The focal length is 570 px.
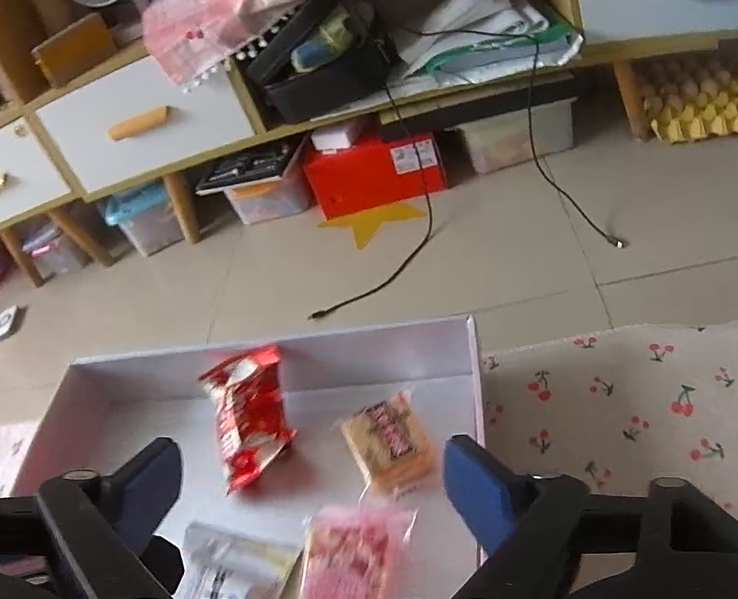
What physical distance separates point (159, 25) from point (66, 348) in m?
0.625

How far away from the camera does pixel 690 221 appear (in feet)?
2.513

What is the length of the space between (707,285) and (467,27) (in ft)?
1.680

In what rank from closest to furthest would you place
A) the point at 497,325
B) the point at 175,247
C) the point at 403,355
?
1. the point at 403,355
2. the point at 497,325
3. the point at 175,247

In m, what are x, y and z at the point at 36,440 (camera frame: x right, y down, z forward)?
(-0.193, 0.083, 0.285)

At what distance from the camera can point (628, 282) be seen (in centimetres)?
72.8

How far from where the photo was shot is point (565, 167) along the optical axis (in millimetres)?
930

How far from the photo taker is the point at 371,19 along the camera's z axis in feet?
2.711

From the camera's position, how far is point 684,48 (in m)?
0.762

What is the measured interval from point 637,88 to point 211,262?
2.743ft

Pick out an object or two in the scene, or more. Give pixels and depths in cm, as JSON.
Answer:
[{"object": "white packet", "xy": [237, 561], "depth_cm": 24.2}, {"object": "red snack packet", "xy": [247, 418], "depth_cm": 28.2}, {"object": "tan wafer packet", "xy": [388, 439], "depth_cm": 26.2}, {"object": "cherry-print tablecloth", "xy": [694, 431], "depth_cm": 23.9}, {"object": "pink packet", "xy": [351, 553], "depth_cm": 22.0}, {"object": "shallow white box", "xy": [388, 352], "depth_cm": 29.4}]

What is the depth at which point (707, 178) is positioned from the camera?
0.815 metres

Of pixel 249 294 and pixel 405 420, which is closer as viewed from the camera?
pixel 405 420

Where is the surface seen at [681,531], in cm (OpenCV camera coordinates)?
(5.2, 3.7, 7.8)

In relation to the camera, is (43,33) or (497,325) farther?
(43,33)

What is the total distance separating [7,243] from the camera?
1.091 m

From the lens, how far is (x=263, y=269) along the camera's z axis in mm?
972

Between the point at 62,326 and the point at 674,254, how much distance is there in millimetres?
1111
